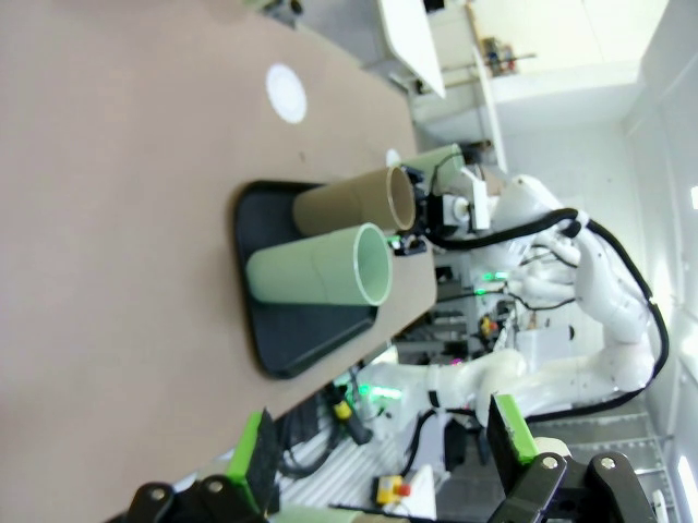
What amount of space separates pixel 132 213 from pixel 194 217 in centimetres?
7.9

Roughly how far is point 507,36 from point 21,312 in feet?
14.05

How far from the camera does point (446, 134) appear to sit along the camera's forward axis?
3.88m

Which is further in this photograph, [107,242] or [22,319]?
[107,242]

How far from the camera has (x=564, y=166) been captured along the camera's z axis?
13.119 ft

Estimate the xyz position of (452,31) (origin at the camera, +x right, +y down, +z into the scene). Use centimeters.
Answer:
(100.5, -233.2, 335.4)

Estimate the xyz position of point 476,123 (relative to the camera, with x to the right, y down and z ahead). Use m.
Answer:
(1.226, -1.401, 3.573)

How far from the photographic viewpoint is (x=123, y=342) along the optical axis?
0.32 m

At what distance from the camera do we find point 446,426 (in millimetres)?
2556

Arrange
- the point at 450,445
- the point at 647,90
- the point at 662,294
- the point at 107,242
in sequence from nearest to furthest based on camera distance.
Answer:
the point at 107,242 → the point at 450,445 → the point at 647,90 → the point at 662,294

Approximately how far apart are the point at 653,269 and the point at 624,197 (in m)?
0.91

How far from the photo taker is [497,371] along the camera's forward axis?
0.83m

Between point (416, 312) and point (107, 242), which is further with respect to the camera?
point (416, 312)

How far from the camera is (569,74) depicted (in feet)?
9.56

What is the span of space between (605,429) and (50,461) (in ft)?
17.73

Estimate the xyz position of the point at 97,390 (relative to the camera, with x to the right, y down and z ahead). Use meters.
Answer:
(-0.223, 0.109, 0.291)

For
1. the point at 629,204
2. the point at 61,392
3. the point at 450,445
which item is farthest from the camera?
the point at 629,204

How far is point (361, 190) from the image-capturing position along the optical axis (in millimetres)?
504

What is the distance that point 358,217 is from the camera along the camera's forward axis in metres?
0.51

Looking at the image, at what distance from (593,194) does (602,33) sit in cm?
184.3

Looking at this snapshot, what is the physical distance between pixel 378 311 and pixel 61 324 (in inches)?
23.48

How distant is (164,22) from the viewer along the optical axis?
37.0 cm

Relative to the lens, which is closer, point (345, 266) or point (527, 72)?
point (345, 266)
